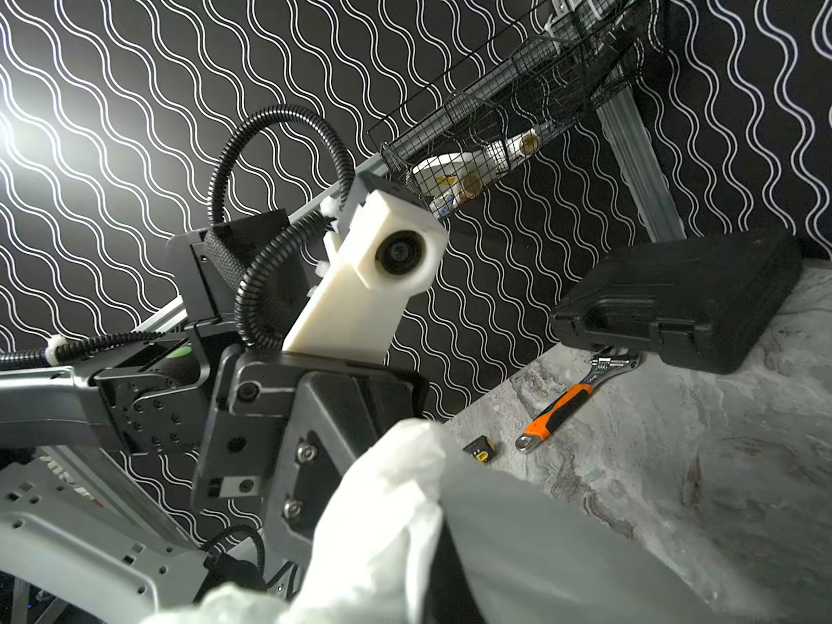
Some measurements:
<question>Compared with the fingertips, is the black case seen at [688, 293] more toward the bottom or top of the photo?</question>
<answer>top</answer>
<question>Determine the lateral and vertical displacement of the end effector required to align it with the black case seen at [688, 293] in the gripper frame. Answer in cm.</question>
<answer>right by 31.1, down by 7.9</answer>
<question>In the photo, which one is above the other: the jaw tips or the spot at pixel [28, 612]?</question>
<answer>the jaw tips</answer>
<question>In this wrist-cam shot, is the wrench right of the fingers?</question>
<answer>yep</answer>
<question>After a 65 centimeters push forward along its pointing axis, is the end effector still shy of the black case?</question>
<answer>nope</answer>
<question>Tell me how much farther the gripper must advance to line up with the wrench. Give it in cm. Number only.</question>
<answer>29.2</answer>
